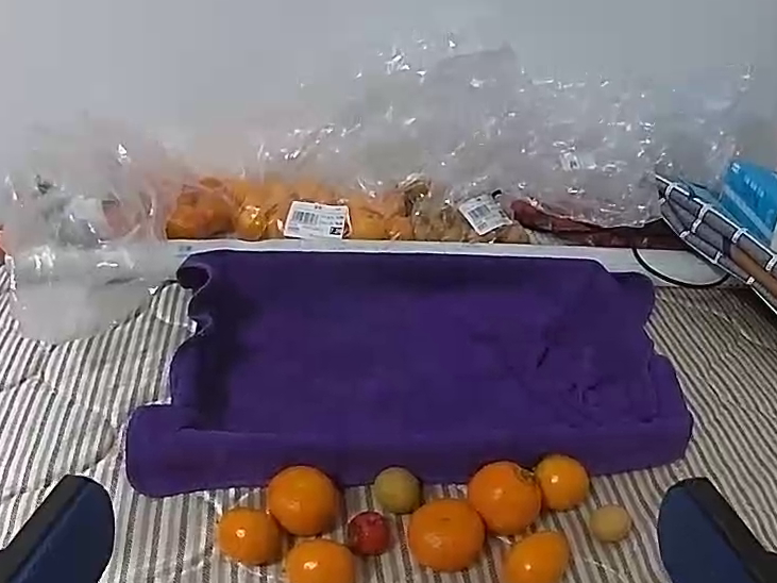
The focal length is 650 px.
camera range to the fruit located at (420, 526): 33 cm
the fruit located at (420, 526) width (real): 4 cm
